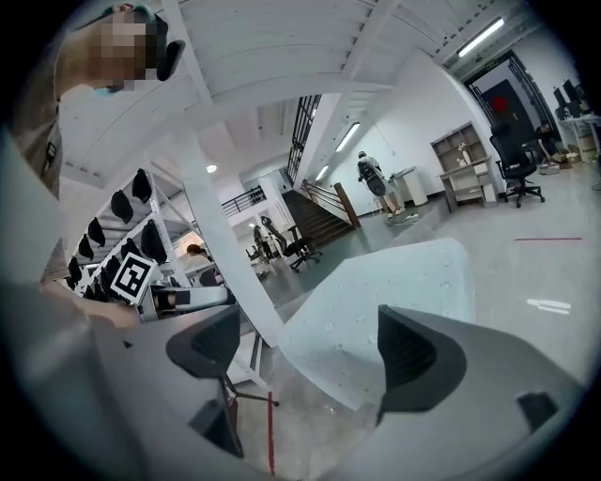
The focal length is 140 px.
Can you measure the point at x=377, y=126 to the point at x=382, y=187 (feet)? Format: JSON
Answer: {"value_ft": 5.4}
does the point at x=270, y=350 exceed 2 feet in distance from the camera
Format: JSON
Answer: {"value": true}
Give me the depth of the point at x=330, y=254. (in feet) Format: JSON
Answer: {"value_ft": 8.2}
